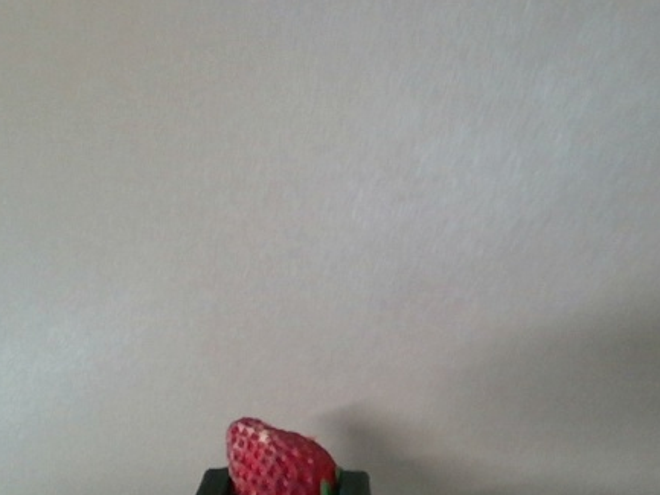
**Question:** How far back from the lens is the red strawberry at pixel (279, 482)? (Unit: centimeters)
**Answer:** Approximately 14.0 cm.

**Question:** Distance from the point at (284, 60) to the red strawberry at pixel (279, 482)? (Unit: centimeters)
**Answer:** About 12.4 cm apart.

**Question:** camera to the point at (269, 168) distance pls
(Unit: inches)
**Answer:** I'd estimate 7.5 in.

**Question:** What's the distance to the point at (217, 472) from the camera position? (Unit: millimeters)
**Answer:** That's 151 mm.

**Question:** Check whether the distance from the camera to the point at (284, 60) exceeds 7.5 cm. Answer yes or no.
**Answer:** Yes.

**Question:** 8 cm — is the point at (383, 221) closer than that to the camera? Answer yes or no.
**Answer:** No.

